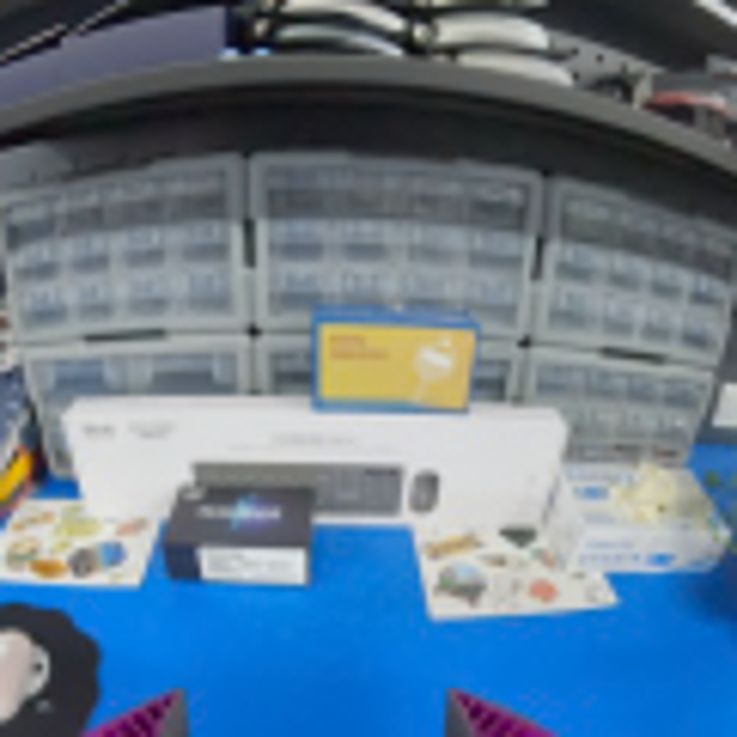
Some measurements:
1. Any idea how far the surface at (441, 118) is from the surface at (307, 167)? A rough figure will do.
24 centimetres
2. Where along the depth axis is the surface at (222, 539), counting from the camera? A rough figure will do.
47 centimetres
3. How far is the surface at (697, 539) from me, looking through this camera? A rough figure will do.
50 centimetres
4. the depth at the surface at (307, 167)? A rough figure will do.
48 centimetres
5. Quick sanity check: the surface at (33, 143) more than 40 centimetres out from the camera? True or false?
True
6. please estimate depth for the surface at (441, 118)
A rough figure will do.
62 centimetres
